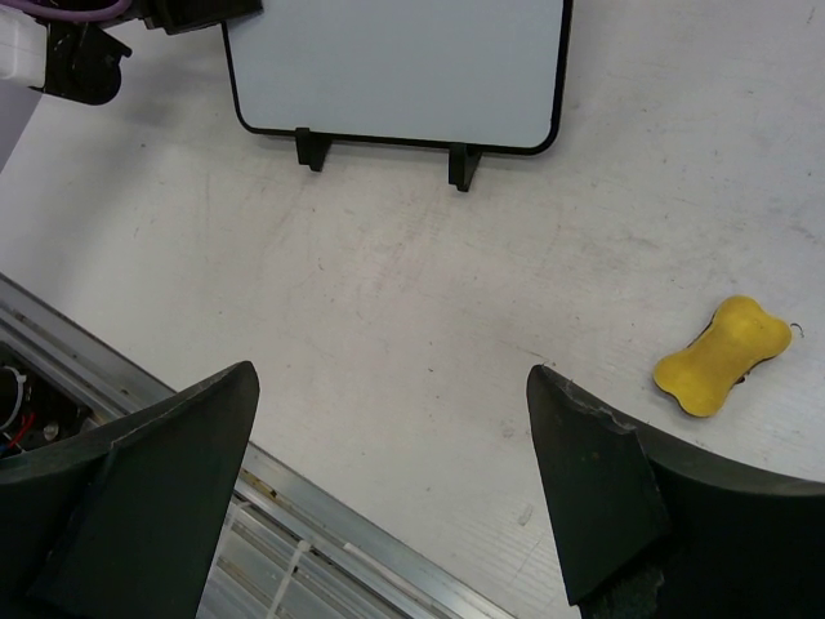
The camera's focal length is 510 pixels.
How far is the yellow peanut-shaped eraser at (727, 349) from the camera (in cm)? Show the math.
Real span: about 7.0 cm
Edges: (675, 398), (767, 314)
Span in pixels = sqrt((767 - 675)^2 + (398 - 314)^2) = 125 px
Distance from the camera = focal length * real span / span in pixels = 510 * 7.0 / 125 = 28.6 cm
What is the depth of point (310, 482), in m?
0.389
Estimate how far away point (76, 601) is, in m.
0.073
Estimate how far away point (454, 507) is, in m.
0.342
